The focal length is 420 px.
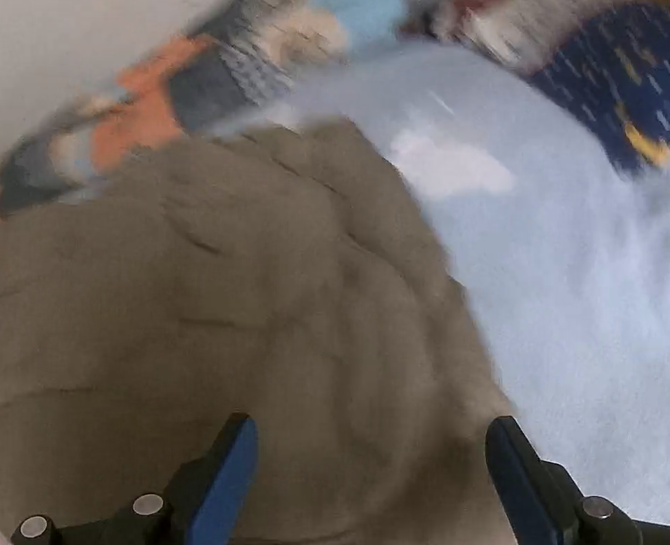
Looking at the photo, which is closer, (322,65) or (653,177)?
(653,177)

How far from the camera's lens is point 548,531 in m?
0.06

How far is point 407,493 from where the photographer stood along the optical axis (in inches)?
4.72

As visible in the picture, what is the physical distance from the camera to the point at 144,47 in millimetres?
939

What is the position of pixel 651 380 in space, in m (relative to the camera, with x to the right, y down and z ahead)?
(0.171, 0.055, 0.177)

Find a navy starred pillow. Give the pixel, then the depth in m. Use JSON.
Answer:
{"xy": [646, 83], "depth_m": 0.318}

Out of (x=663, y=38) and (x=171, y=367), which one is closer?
(x=171, y=367)

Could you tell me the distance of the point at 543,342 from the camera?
0.711 ft

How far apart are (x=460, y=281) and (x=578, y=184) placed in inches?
6.06

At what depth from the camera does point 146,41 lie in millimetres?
931

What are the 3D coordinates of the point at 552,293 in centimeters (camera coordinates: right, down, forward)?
(13.4, 1.1, 23.8)

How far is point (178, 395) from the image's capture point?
156mm

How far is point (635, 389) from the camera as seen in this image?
0.18 meters

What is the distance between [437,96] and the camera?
48.8 cm

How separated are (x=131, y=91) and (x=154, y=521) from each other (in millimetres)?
783

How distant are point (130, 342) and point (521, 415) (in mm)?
193

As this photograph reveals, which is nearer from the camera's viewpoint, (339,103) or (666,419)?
(666,419)

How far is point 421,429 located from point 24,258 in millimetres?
279
